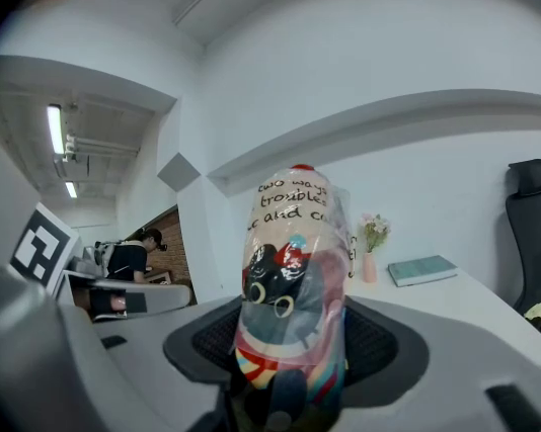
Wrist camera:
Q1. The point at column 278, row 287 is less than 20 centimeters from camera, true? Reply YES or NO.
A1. YES.

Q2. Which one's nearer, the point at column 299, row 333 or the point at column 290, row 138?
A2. The point at column 299, row 333.

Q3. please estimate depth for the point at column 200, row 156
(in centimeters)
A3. Roughly 97.3 centimeters.

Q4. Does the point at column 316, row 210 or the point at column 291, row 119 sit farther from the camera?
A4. The point at column 291, row 119.

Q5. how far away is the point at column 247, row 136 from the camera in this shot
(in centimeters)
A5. Roughly 77.5 centimeters.

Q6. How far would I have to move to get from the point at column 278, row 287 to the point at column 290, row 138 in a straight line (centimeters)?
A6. Roughly 76.0 centimeters.

